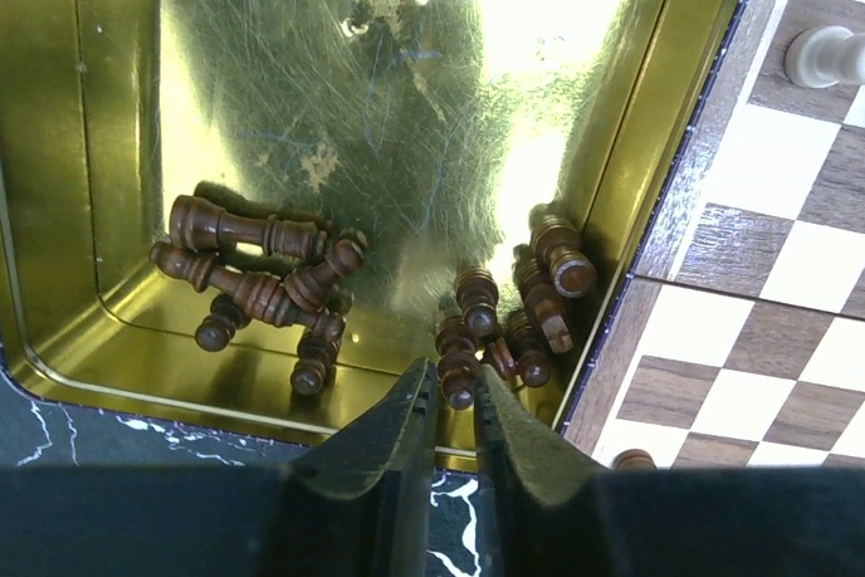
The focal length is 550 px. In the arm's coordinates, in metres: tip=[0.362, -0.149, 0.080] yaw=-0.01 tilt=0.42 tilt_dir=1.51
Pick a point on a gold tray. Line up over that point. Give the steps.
Gold tray: at (410, 116)
Spot straight below the gripper: (451, 297)
Error right in the image ≈ -0.013 m
Error up in the image ≈ 0.060 m
Image right, in the arm's axes = (cos(yaw), sin(yaw)) = (cos(-0.01), sin(-0.01)) = (1.000, -0.010)
Image up, in the arm's axes = (-sin(yaw), cos(yaw)) = (0.010, 1.000)
Move = error right · image right + error up · image up = -0.013 · (1.000, -0.010) + 0.060 · (0.010, 1.000) = (-0.012, 0.060) m
Target = tip + move = (0.362, -0.149) + (-0.012, 0.060) = (0.350, -0.089) m
Distance to move = √((-0.012)² + 0.060²) = 0.061 m
Lined up already (within 0.02 m)? 0.061 ≥ 0.02, so no
